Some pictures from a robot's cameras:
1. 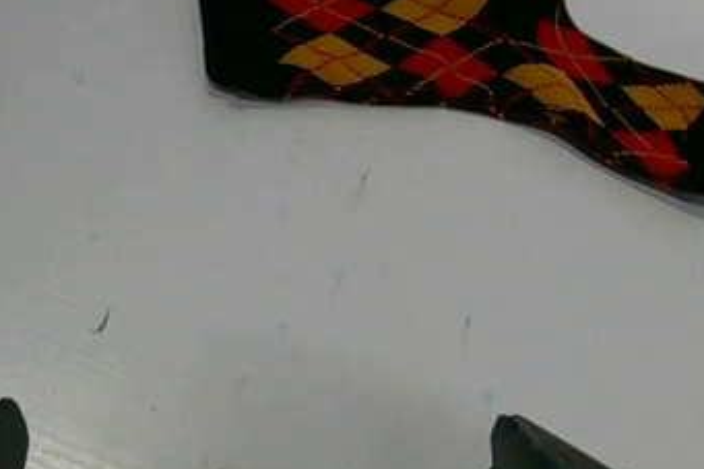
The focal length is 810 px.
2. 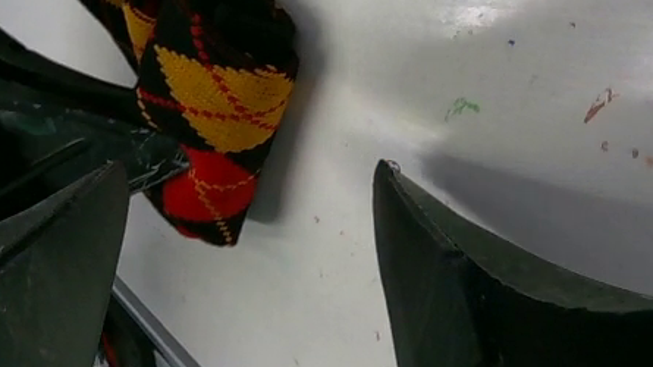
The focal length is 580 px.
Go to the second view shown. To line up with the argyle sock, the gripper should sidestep left.
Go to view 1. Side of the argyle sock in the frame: right.
